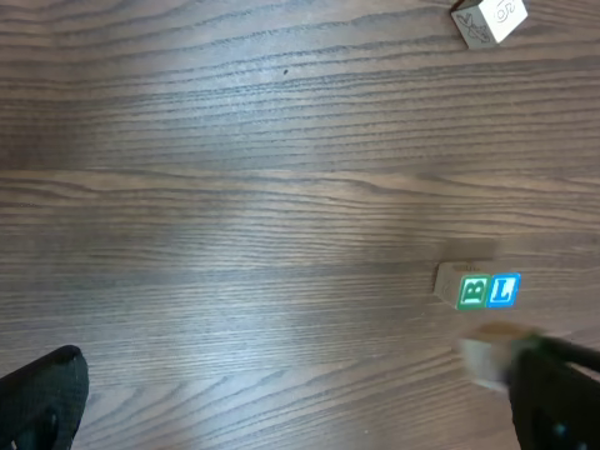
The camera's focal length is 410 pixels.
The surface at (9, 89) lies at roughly 8.7 inches from the camera.
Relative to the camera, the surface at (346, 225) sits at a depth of 12.3 inches.
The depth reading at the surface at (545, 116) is 13.5 inches.
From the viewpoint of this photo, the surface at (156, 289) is 11.1 inches away.
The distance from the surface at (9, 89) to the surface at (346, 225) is 9.1 inches.
